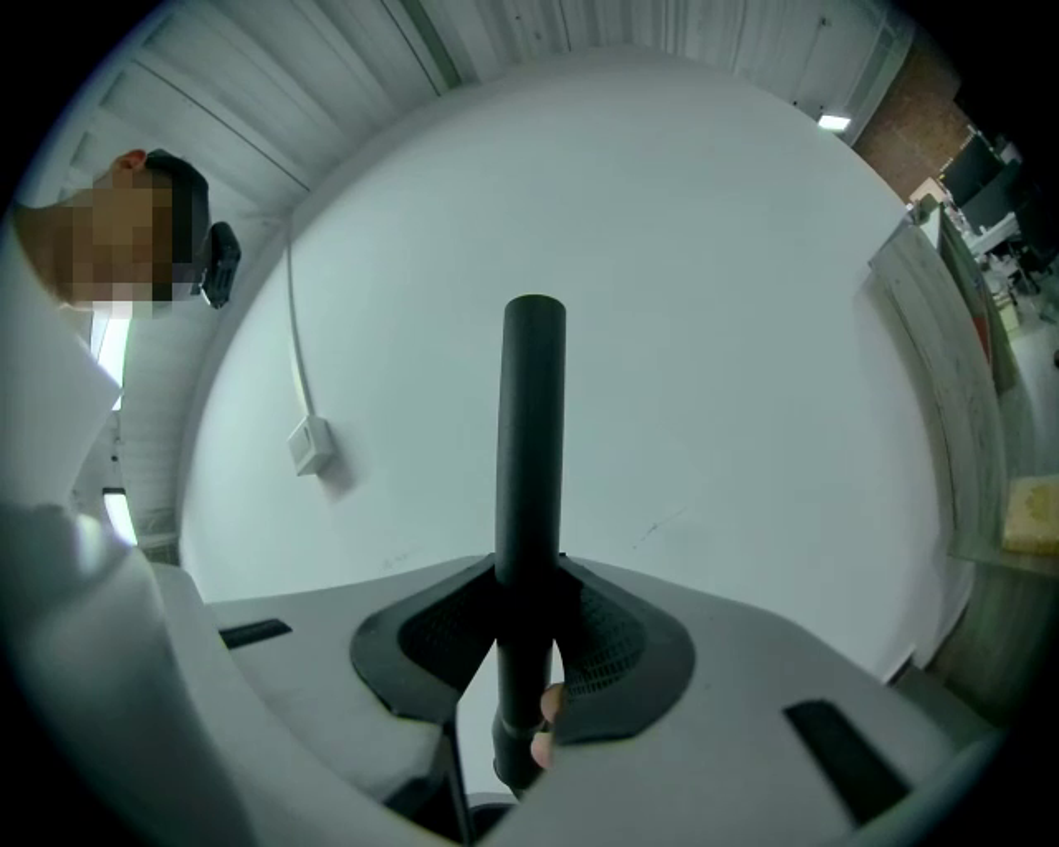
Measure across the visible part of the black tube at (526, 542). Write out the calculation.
True size ~ 2.1 cm
Endpoints: (496, 542), (557, 544)
Size in the image = sqrt((557 - 496)**2 + (544 - 542)**2) = 61 px
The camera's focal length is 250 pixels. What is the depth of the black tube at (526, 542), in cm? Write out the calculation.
Depth = focal length * true size / size in the image = 250 * 2.1 / 61 = 8.6 cm
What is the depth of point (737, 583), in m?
0.245
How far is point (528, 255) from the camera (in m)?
0.348
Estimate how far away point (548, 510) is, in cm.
8.0
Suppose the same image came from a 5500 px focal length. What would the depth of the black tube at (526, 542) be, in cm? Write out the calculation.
Depth = focal length * true size / size in the image = 5500 * 2.1 / 61 = 189.3 cm
